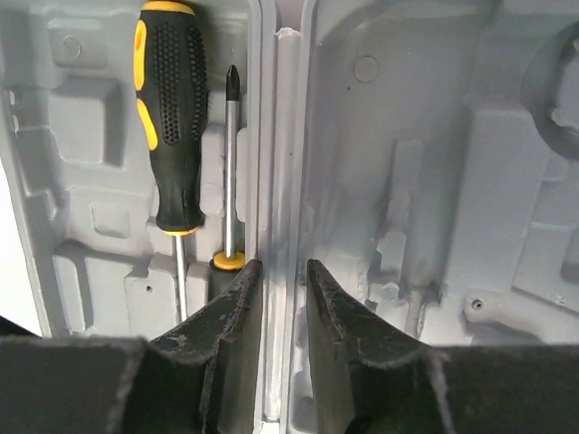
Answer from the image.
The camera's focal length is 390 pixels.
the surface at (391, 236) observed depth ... 14.7 cm
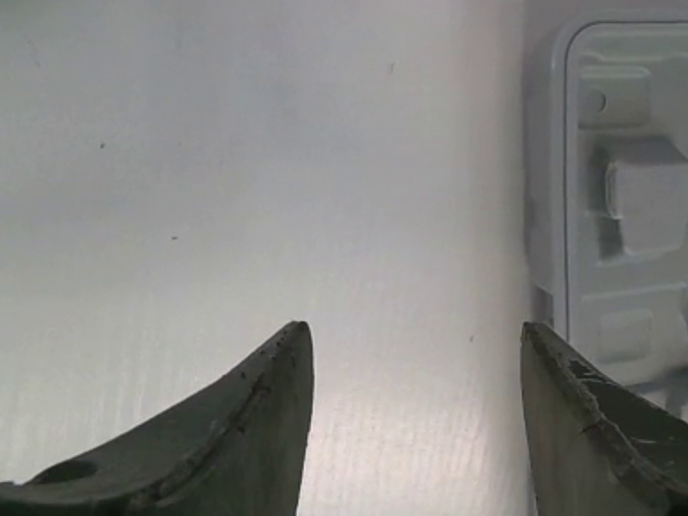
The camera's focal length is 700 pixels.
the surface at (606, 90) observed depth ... 19.7 cm
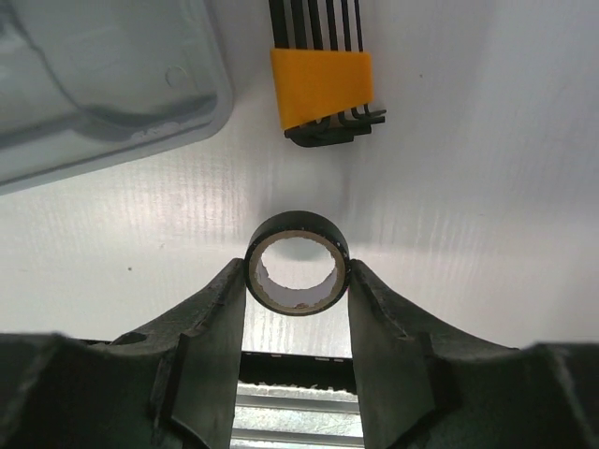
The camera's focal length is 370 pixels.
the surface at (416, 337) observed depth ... 7.4 cm
